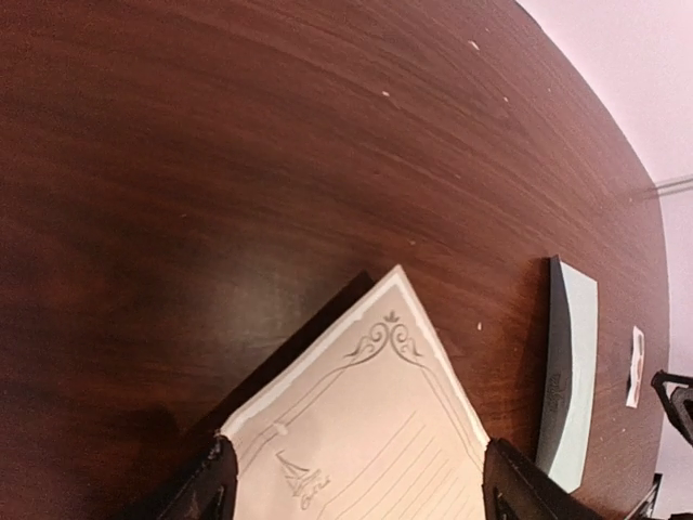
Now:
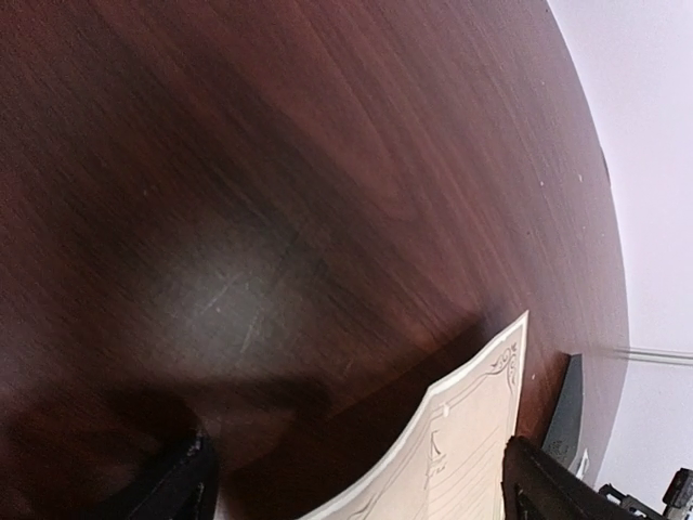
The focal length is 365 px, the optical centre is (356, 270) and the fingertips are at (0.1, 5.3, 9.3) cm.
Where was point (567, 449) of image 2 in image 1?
[568, 381]
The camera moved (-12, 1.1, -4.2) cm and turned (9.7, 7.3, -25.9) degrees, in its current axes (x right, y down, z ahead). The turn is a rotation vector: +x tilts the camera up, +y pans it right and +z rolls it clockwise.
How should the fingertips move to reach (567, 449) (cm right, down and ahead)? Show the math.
Same point in image 1: (568, 381)
Lens distortion: too large to triangulate
Depth ≈ 25.1 cm
Right of the camera ≈ 18.1 cm
Down from the camera ≈ 15.2 cm
From the fingertips = (right, down, depth) - fingertips = (18.1, 15.2, 25.1) - (0.1, 5.3, 9.3) = (18.0, 9.9, 15.8) cm
Between the fingers? no
